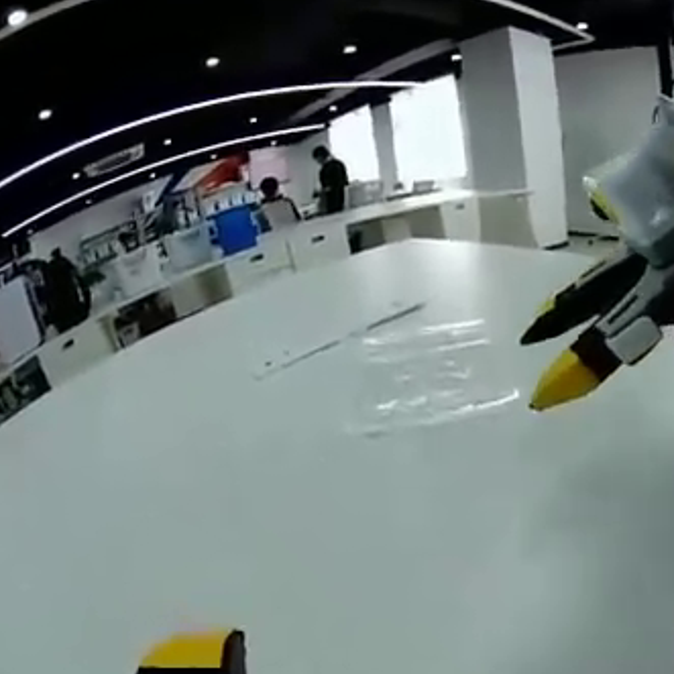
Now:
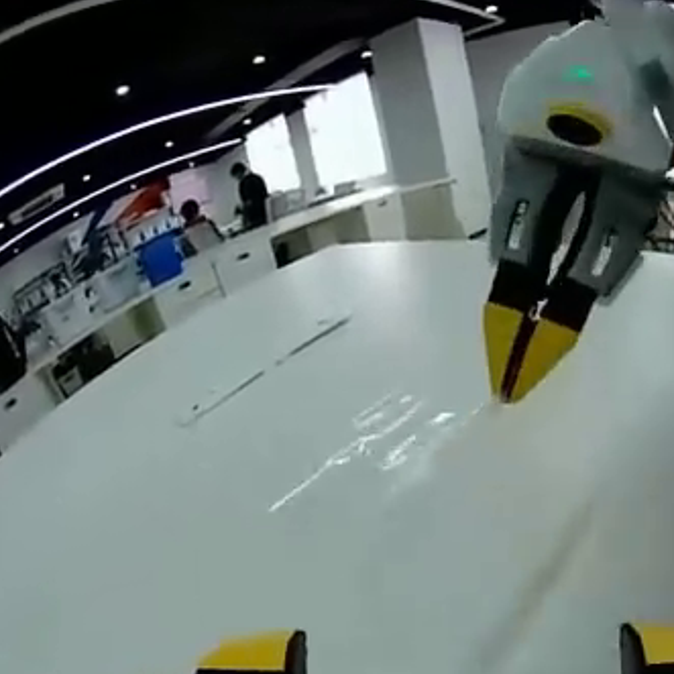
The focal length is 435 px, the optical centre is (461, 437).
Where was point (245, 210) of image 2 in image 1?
[323, 195]
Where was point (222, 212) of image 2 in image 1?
[301, 194]
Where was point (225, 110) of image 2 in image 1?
[311, 95]
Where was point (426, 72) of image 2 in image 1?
[513, 81]
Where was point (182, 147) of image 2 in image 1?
[265, 125]
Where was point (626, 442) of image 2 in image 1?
[663, 447]
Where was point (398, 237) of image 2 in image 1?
[472, 238]
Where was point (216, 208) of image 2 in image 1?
[295, 189]
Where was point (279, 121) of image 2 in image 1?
[365, 111]
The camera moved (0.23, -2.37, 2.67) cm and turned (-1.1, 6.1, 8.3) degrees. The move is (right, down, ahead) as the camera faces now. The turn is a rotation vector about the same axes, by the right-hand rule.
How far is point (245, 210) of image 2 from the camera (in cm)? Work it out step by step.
Same point in image 1: (323, 195)
Lens distortion: too large to triangulate
Depth: about 305.5 cm
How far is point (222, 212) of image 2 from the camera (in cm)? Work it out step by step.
Same point in image 1: (301, 194)
Lens distortion: too large to triangulate
Depth: about 441.1 cm
